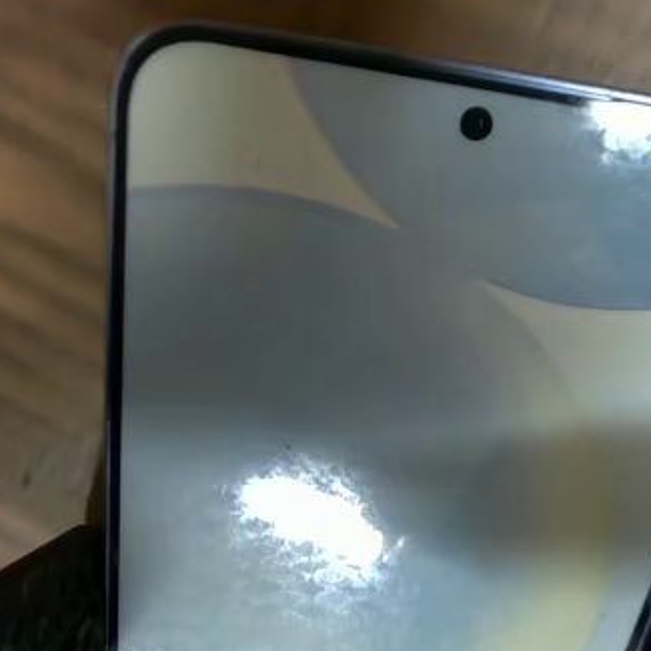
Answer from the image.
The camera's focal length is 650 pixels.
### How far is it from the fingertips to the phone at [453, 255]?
Approx. 0.048 meters.

